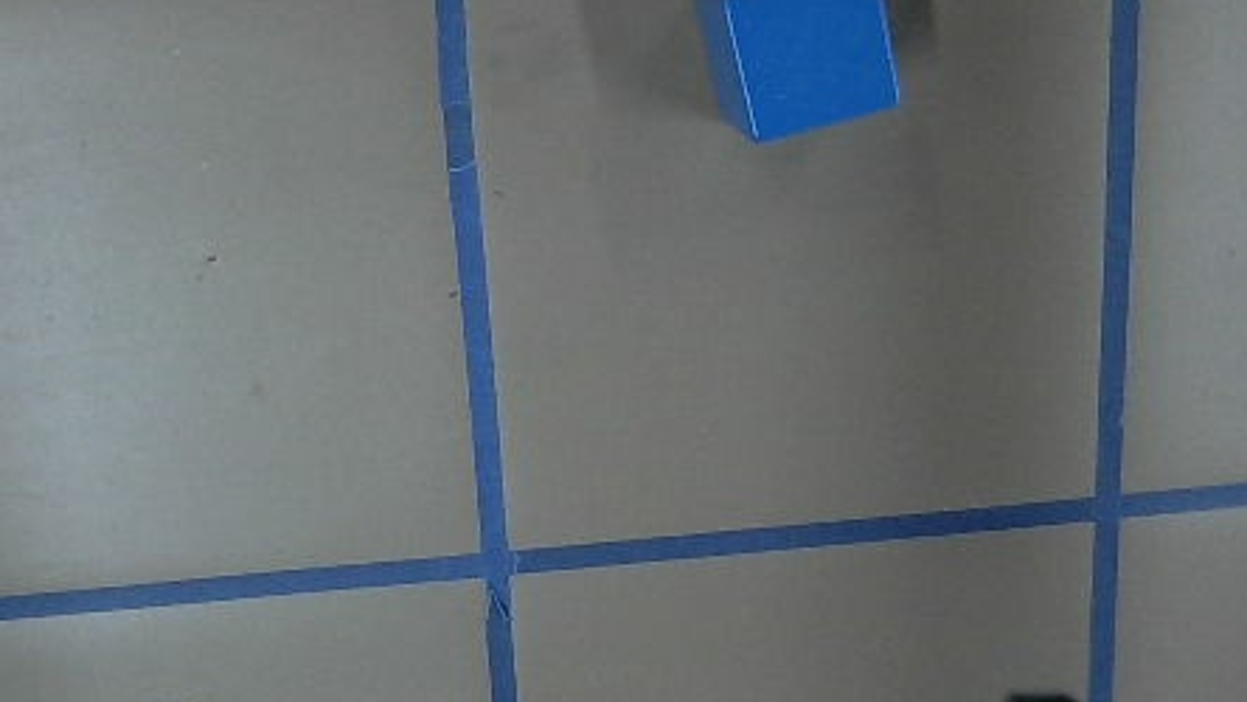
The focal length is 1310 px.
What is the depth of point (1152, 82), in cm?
46.7
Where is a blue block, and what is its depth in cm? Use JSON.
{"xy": [796, 37], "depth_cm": 40.8}
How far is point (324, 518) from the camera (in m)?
0.495
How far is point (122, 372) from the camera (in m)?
0.478
